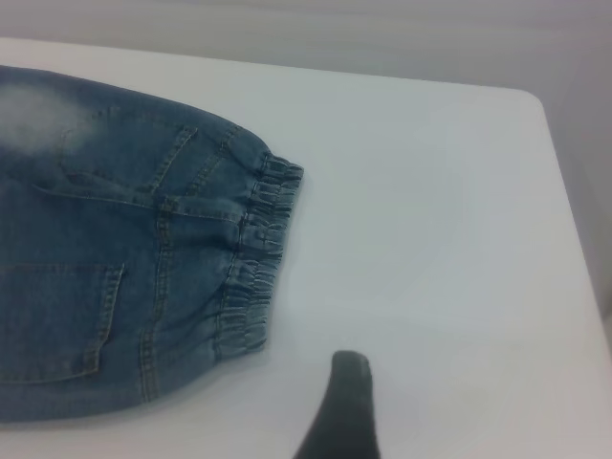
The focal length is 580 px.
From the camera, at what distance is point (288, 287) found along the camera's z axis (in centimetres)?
53.0

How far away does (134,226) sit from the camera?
0.528 m

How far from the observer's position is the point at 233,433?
44.5 cm

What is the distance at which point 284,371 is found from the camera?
18.84 inches

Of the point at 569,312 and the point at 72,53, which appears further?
the point at 72,53

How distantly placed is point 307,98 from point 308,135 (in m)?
0.069

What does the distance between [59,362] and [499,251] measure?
0.405 meters

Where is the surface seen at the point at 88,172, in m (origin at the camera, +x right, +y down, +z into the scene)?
(-0.202, -0.060, 0.559)

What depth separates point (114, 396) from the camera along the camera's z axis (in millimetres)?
446

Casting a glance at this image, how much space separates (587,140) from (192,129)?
0.584m

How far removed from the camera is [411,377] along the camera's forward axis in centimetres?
48.1

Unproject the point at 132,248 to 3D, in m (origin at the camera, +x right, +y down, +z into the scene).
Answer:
(-0.148, 0.012, 0.515)

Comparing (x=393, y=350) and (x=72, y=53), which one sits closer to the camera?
(x=393, y=350)

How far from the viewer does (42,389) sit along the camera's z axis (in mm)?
440

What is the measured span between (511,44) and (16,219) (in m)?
0.640

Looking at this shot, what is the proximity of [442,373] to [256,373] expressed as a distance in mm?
154

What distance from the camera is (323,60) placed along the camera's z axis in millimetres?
821

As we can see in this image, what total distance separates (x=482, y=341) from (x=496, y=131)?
11.34 inches

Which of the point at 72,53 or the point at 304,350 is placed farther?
the point at 72,53

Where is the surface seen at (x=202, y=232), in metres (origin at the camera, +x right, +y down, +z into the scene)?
(-0.089, -0.002, 0.531)

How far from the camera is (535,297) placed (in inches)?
21.21
